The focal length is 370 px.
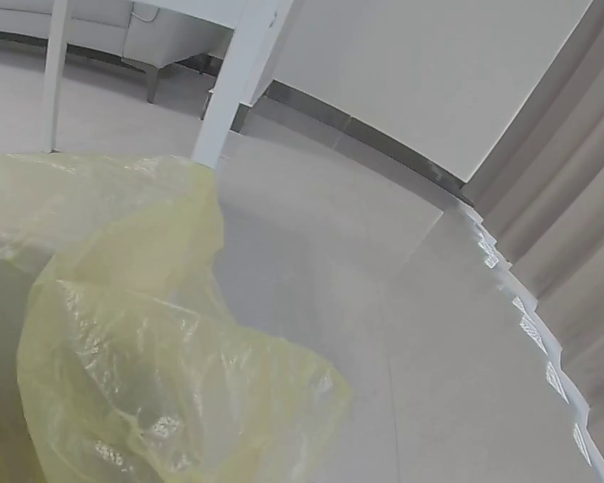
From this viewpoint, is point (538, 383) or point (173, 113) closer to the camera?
point (538, 383)

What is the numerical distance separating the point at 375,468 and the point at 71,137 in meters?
0.920

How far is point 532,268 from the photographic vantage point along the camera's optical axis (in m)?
1.374

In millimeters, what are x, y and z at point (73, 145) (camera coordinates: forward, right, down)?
(757, -496, -245)

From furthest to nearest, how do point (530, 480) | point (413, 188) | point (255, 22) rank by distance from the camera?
point (413, 188)
point (530, 480)
point (255, 22)

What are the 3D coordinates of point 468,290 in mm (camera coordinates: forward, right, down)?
(1132, 516, 128)

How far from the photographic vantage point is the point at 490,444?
606 mm

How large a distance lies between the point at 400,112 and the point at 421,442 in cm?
172.8

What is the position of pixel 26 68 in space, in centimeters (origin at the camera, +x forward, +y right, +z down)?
(108.9, -91.1, -68.6)

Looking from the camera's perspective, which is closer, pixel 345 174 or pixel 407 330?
pixel 407 330

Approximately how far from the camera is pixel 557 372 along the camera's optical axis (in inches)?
41.53

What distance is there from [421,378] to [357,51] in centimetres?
162.2

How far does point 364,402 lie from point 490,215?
1547 millimetres

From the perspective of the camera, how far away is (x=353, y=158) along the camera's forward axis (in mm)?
1673

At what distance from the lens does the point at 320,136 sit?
169.7cm

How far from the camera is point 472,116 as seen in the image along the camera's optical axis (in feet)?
6.292

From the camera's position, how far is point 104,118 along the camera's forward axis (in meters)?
0.943

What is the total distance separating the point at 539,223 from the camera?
1.460m

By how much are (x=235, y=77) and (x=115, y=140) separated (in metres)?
0.653

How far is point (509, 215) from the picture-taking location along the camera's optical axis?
1.673m

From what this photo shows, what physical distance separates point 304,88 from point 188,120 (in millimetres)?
895

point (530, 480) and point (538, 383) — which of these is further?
point (538, 383)

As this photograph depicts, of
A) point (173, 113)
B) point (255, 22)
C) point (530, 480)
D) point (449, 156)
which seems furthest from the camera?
point (449, 156)
